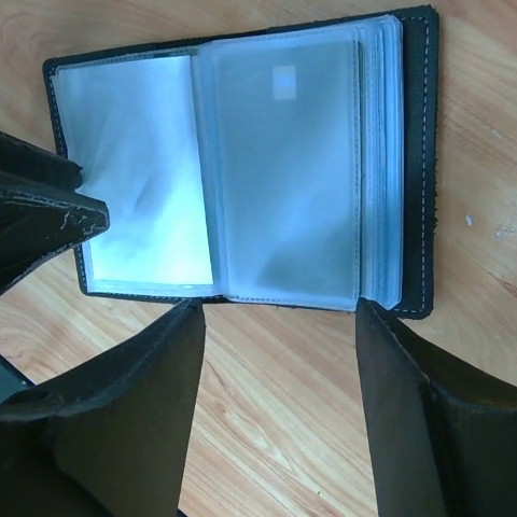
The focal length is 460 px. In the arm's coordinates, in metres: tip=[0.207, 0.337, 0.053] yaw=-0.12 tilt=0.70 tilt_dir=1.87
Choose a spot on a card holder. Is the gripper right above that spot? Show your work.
Card holder: at (288, 257)
Where the gripper would land: (287, 286)
Offset right in the image: about 0.001 m
Offset up in the image: about 0.011 m
Image right, in the arm's axes = (cos(yaw), sin(yaw)) = (cos(-0.12), sin(-0.12)) = (0.993, -0.120)
Image up, in the arm's axes = (-sin(yaw), cos(yaw)) = (0.120, 0.993)
Move = offset right * image right + offset up * image up = 0.001 * (0.993, -0.120) + 0.011 * (0.120, 0.993) = (0.002, 0.011) m
New position = tip + move = (0.207, 0.337) + (0.002, 0.011) = (0.209, 0.348) m
Length of the move = sqrt(0.002^2 + 0.011^2) = 0.011 m
Lined up (within 0.02 m)? 0.011 < 0.02, so yes
